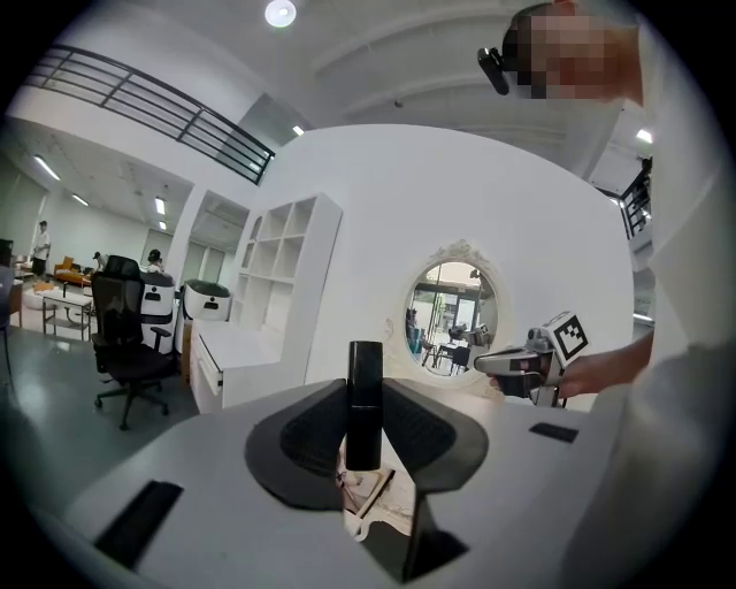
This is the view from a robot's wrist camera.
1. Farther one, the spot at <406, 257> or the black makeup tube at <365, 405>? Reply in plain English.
My answer is the spot at <406, 257>.
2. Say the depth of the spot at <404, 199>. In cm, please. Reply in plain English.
Around 102.9 centimeters.
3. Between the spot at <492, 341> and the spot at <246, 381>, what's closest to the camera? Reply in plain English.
It looks like the spot at <492, 341> is nearer.
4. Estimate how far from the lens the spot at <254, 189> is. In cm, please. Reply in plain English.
The depth is 249.6 centimeters.
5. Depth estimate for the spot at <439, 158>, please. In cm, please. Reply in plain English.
94.3 centimeters or so.
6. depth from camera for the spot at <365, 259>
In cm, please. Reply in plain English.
It's roughly 110.4 centimeters from the lens.
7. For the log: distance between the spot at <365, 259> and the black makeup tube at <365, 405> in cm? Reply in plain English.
roughly 104.8 centimeters
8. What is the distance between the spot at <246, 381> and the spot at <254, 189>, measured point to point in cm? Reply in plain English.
They're about 318.7 centimeters apart.
